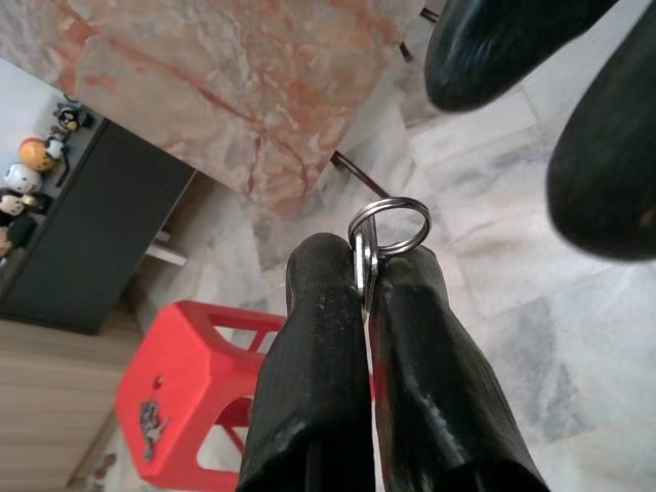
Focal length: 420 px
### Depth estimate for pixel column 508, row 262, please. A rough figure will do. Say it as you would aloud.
Nine hundred thirty millimetres.

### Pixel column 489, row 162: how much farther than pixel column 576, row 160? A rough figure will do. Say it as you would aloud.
Nine hundred sixty-six millimetres.

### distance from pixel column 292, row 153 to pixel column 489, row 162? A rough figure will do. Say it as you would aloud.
Four hundred ninety-three millimetres.

